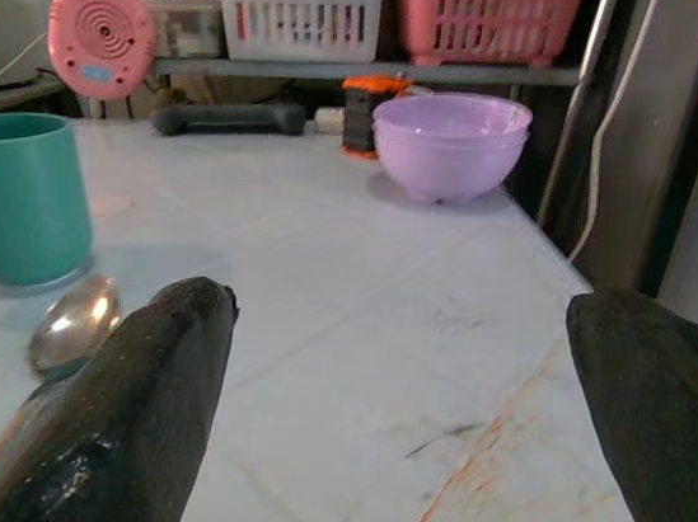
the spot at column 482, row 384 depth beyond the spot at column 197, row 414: 17 centimetres
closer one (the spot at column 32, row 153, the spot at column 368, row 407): The spot at column 368, row 407
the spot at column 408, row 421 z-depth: 23 centimetres
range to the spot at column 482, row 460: 21 centimetres
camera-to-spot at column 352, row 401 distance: 23 centimetres
